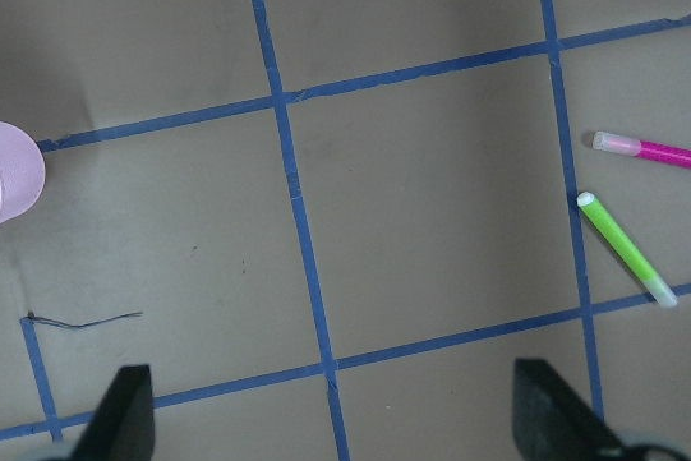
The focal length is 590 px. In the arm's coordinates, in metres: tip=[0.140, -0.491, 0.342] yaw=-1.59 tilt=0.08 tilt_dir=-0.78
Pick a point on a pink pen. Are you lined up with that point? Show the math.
Pink pen: at (609, 142)
Where the gripper would land: (278, 207)
Error right in the picture ≈ 0.288 m
Error up in the picture ≈ 0.049 m
Picture right, in the arm's axes = (cos(yaw), sin(yaw)) = (cos(-1.59), sin(-1.59)) = (-0.019, -1.000)
Picture up, in the arm's axes = (-sin(yaw), cos(yaw)) = (1.000, -0.019)
Move = error right × picture right + error up × picture up = 0.288 × (-0.019, -1.000) + 0.049 × (1.000, -0.019) = (0.044, -0.289) m
Target = tip + move = (0.140, -0.491) + (0.044, -0.289) = (0.184, -0.780) m
Distance to move = √(0.044² + (-0.289)²) = 0.292 m
Lined up (within 0.02 m)? 0.292 ≥ 0.02, so no
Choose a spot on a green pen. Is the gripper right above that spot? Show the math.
Green pen: at (590, 204)
Where the gripper would land: (278, 207)
Error right in the picture ≈ 0.269 m
Error up in the picture ≈ -0.005 m
Picture right, in the arm's axes = (cos(yaw), sin(yaw)) = (cos(-1.59), sin(-1.59)) = (-0.019, -1.000)
Picture up, in the arm's axes = (-sin(yaw), cos(yaw)) = (1.000, -0.019)
Move = error right × picture right + error up × picture up = 0.269 × (-0.019, -1.000) + (-0.005) × (1.000, -0.019) = (-0.010, -0.269) m
Target = tip + move = (0.140, -0.491) + (-0.010, -0.269) = (0.130, -0.760) m
Distance to move = √((-0.010)² + (-0.269)²) = 0.269 m
Lined up (within 0.02 m)? 0.269 ≥ 0.02, so no
